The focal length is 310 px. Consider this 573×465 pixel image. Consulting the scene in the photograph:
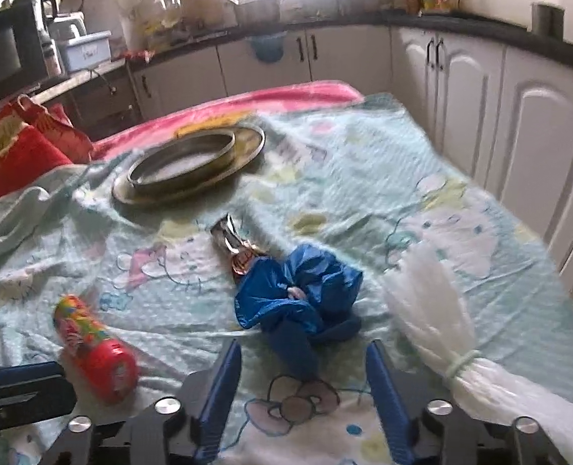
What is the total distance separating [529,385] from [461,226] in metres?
0.141

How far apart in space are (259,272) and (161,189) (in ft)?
0.613

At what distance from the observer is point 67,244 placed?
0.925 feet

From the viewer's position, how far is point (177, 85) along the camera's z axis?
1.339 m

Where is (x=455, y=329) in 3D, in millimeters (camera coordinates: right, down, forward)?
(81, 45, 128)

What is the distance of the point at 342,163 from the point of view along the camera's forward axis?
30.5 cm

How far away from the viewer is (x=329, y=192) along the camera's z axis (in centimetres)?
27.0

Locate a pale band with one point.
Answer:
[461, 363]

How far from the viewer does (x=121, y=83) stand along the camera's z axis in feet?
3.948

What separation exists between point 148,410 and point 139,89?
5.318ft

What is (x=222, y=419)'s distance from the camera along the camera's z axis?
8.1 cm

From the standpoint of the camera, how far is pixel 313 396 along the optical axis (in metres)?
0.137

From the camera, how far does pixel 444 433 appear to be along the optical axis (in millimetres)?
56

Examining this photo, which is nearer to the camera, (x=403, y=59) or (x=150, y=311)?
(x=150, y=311)

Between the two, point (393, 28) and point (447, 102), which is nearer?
point (447, 102)

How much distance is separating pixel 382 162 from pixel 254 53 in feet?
4.189

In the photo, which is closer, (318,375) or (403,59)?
(318,375)

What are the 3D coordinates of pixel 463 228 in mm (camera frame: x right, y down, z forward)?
(134, -6, 208)
